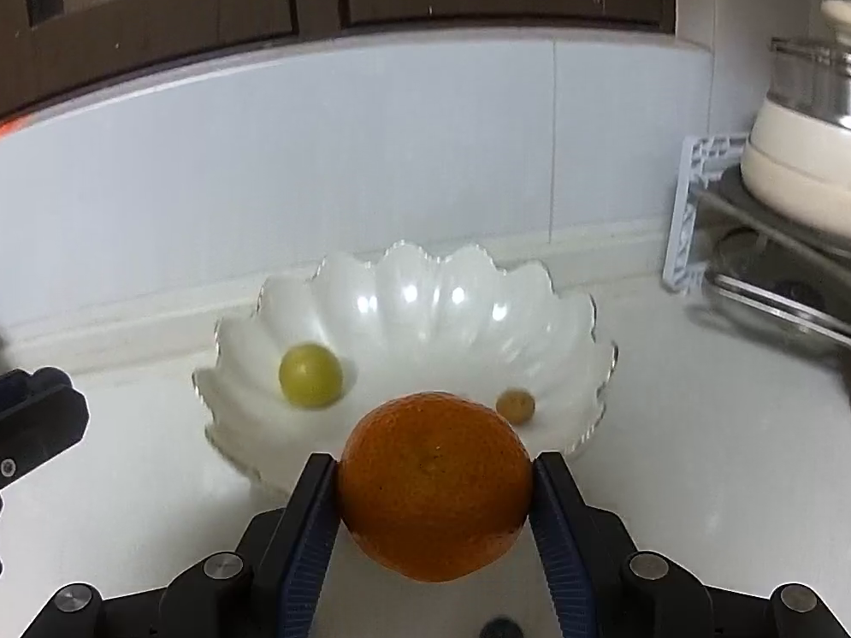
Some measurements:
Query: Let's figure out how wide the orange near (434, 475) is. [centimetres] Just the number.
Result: 4.1
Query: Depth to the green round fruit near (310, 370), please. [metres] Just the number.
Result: 0.372
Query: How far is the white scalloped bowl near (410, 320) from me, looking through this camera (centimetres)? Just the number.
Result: 45.8
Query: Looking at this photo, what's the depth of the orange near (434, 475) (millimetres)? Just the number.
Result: 103
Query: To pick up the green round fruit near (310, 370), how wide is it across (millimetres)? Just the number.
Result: 47
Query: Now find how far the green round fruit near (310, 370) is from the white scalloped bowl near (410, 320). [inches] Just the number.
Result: 4.6
